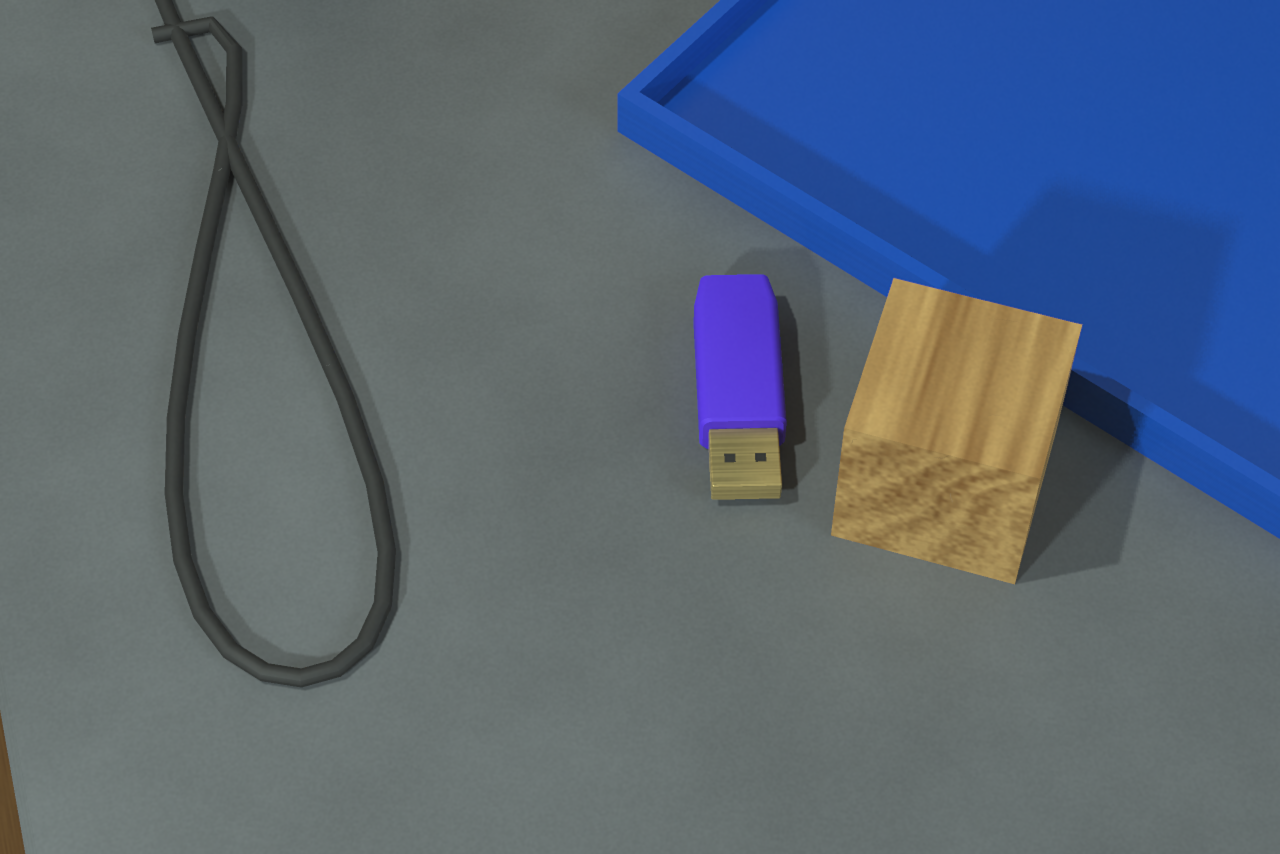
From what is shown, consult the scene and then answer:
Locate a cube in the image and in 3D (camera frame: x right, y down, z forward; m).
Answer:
(952, 429), at (0.050, 0.000, 0.401)

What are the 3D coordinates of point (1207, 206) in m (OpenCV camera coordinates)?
(0.106, -0.041, 0.466)

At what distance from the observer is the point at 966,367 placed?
0.408 metres

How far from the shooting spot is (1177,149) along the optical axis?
1.555ft

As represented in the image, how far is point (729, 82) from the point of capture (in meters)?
0.483

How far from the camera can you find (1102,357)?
0.446 m

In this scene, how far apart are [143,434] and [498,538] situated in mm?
67

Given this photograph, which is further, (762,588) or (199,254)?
(199,254)

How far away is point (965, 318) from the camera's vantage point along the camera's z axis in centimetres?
41.4

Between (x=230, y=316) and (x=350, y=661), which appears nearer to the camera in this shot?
(x=350, y=661)

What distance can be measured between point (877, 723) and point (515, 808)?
0.061 m

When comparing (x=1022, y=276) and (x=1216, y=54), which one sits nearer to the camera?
(x=1022, y=276)

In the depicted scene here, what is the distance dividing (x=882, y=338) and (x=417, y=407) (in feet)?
0.282

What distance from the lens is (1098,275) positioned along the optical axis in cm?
45.6

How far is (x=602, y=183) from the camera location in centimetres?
47.3

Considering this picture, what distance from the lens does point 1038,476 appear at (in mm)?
396

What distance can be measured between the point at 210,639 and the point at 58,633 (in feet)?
0.085

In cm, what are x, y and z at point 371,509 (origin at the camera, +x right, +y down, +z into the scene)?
(-4.6, 1.4, 42.7)
